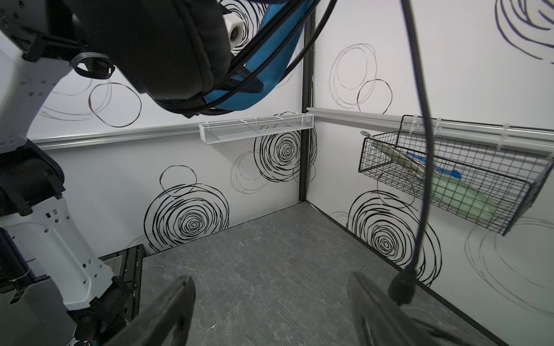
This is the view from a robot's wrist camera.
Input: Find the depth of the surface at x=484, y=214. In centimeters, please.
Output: 31.5
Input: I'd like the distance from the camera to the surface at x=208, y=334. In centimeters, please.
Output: 45.2
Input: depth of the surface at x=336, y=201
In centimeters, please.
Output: 85.9
